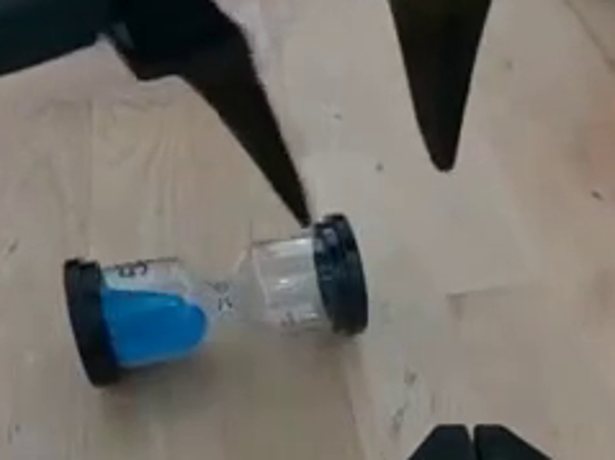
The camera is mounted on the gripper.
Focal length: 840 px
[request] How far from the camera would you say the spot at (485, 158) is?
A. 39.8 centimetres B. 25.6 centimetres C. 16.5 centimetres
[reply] A
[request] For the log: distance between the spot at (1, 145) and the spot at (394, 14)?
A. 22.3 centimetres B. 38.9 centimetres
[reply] A
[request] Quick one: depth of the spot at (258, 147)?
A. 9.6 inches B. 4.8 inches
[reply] A
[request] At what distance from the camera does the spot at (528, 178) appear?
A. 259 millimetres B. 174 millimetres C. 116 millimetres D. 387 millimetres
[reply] D
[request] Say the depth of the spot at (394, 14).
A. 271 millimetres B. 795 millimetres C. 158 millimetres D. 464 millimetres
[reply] A
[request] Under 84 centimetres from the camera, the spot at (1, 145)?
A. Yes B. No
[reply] A
